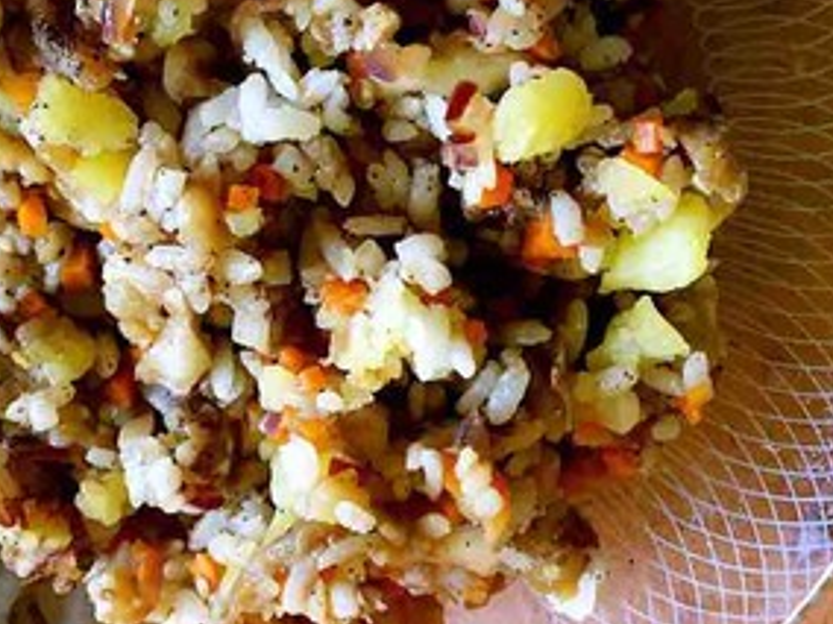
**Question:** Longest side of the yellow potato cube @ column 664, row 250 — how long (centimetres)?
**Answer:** 2.1cm.

